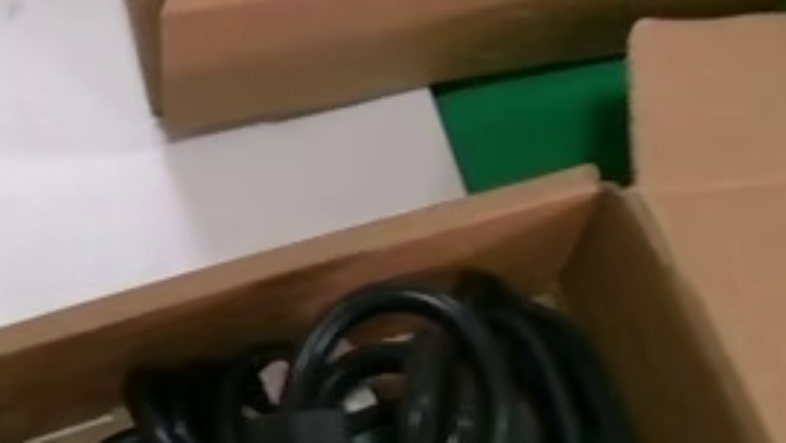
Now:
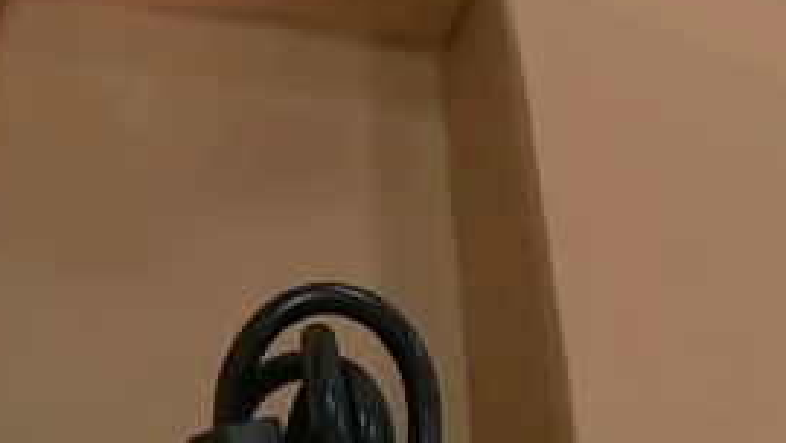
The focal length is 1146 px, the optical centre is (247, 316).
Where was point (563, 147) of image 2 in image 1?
out of view
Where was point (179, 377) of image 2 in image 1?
out of view
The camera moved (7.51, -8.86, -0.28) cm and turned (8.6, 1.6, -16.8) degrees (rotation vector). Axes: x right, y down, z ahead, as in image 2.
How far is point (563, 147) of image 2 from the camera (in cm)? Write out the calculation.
Match in image 1: out of view, so can't triangulate
Depth by eye ≈ 37.7 cm
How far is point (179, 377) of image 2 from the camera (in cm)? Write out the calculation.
Match in image 1: out of view, so can't triangulate
Depth by eye ≈ 36.2 cm
